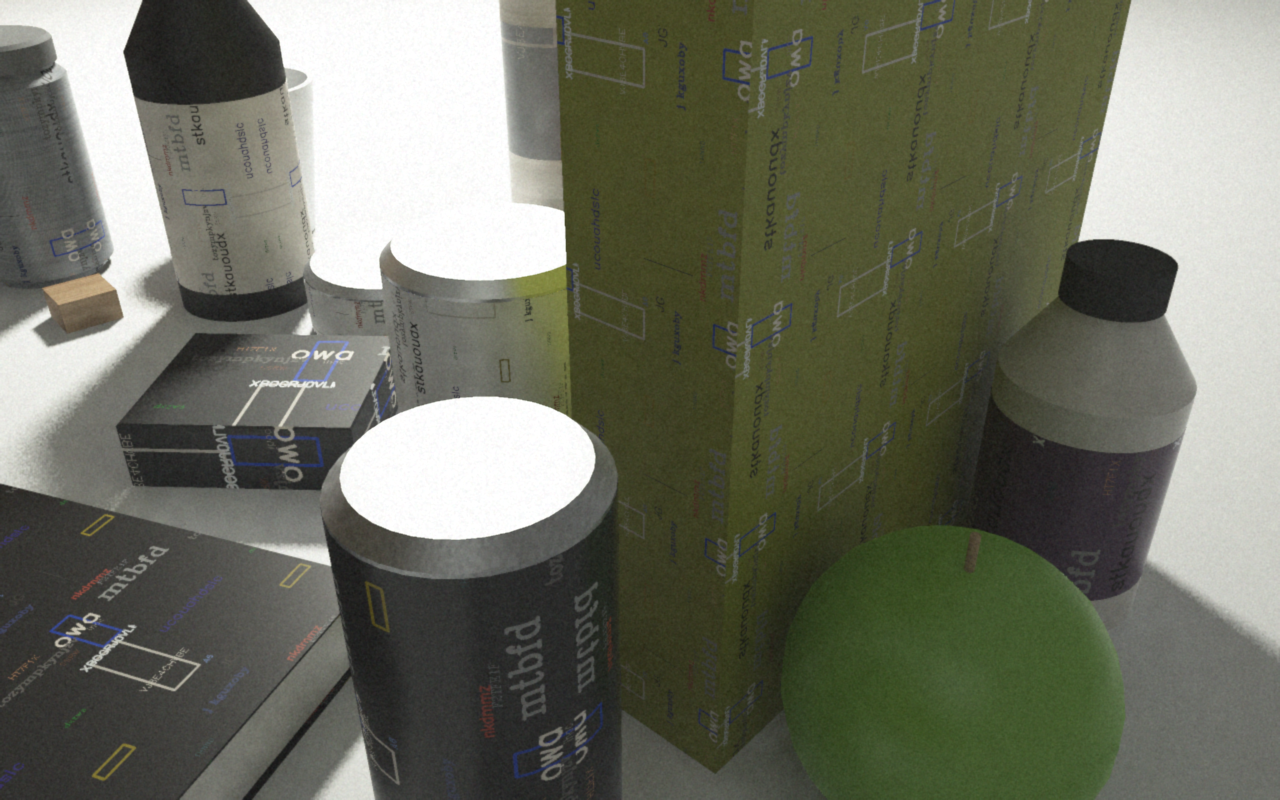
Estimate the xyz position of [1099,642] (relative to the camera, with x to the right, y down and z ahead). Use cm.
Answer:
(10.7, 5.6, 25.2)

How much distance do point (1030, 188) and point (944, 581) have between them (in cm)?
13.5

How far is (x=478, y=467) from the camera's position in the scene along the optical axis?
0.629 ft

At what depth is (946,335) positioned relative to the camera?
1.031 feet

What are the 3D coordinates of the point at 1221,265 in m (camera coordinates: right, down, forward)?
(0.323, -0.075, 0.600)

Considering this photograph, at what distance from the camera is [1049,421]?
31.4 centimetres

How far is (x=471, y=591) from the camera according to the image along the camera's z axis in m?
0.175

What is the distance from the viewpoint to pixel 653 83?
0.218m

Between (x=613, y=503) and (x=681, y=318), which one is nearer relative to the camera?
(x=613, y=503)

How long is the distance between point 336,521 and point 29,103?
1.507 feet

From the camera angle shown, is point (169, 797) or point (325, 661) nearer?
point (169, 797)

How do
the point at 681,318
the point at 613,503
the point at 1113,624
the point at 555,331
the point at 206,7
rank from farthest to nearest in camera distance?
the point at 206,7 → the point at 1113,624 → the point at 555,331 → the point at 681,318 → the point at 613,503

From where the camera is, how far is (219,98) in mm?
488

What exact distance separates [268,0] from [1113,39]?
1.153 metres

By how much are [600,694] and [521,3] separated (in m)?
0.477

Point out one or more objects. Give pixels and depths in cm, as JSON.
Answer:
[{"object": "block", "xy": [83, 303], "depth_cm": 53.0}, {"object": "box", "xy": [257, 410], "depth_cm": 41.2}]

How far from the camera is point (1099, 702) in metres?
0.244

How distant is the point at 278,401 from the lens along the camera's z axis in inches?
16.44
